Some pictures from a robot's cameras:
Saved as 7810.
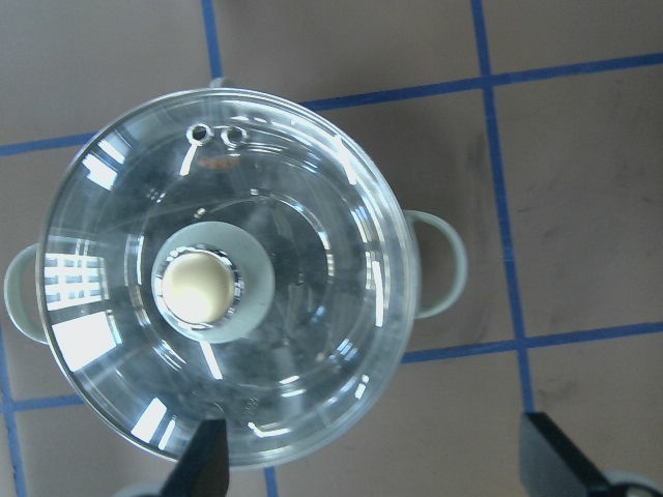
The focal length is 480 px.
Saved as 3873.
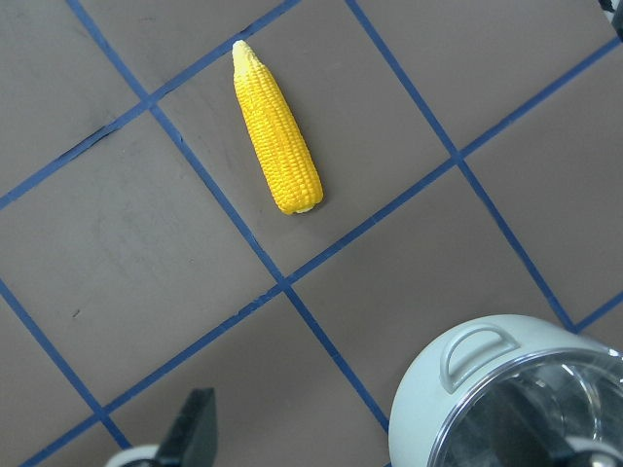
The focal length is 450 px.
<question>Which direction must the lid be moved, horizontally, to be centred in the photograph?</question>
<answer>left</answer>
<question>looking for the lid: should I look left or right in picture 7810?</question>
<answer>left</answer>
